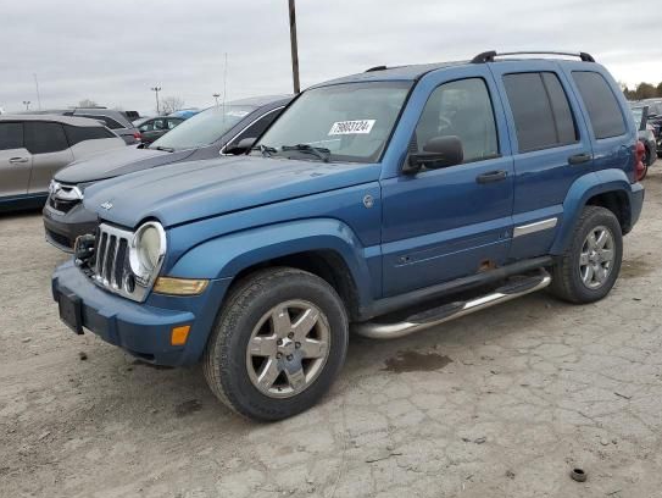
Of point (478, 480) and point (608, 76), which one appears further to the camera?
point (608, 76)

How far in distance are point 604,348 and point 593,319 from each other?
1.97ft

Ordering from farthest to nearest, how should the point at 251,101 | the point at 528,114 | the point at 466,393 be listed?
the point at 251,101
the point at 528,114
the point at 466,393

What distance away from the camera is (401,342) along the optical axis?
4.44 m

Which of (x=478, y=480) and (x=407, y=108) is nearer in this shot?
(x=478, y=480)

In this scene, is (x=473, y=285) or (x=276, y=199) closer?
(x=276, y=199)

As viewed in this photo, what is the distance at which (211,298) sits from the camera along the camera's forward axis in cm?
303

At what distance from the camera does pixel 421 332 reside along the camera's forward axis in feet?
15.0

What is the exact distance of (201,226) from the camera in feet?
10.0

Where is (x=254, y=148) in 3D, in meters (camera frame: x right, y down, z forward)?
(-0.56, -0.73, 4.59)

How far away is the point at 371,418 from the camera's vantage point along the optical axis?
11.1 ft

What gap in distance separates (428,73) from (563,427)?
2.26 m

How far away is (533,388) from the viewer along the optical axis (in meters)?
3.63

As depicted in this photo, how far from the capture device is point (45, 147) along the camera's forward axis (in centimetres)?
954

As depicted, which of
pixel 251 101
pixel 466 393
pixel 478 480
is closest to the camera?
pixel 478 480

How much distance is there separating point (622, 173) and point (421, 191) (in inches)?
87.2

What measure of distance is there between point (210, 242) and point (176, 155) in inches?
142

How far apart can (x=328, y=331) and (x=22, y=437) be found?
1712 millimetres

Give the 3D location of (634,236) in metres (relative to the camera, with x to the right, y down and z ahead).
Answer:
(3.65, -0.15, 7.45)

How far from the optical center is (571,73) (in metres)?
4.79

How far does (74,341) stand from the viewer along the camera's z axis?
15.2ft

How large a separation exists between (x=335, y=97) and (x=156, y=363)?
2.28 m

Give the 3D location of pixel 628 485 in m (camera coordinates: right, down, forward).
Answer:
(1.30, 1.03, 2.71)
